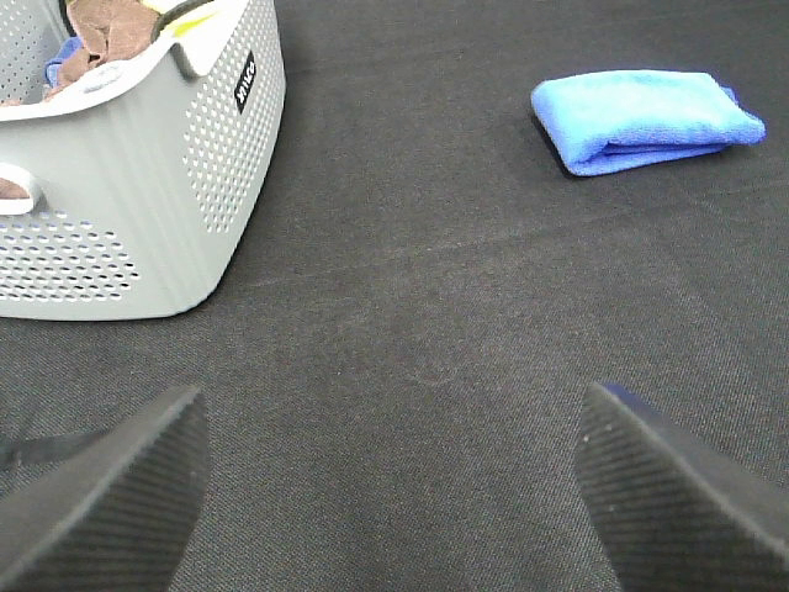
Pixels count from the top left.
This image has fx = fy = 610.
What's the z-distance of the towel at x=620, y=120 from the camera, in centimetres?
Its depth is about 48.6 cm.
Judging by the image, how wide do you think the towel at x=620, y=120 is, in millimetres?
Close to 85 mm.
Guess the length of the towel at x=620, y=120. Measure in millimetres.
It's 163 mm long.
